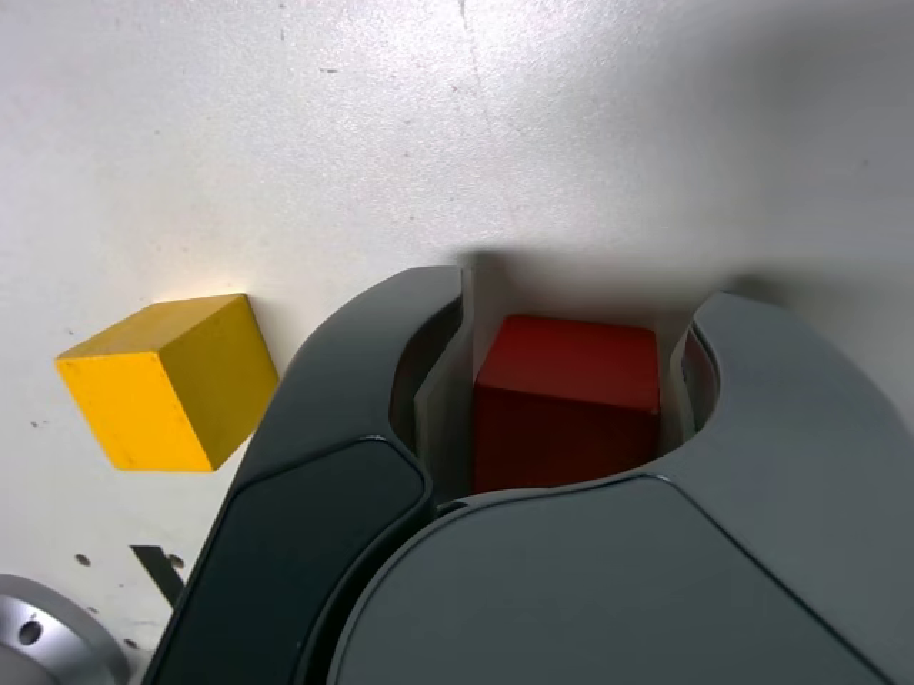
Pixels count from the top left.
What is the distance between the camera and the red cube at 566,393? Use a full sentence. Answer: The photo places the red cube at 566,393 at a depth of 116mm.
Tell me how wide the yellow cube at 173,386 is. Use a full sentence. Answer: The real-world width of the yellow cube at 173,386 is close to 56mm.
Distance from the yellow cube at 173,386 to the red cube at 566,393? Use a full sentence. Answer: Going straight from the red cube at 566,393 to the yellow cube at 173,386 covers 105mm.
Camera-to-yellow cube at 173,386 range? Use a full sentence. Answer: In camera coordinates, the yellow cube at 173,386 has a depth of 150mm.
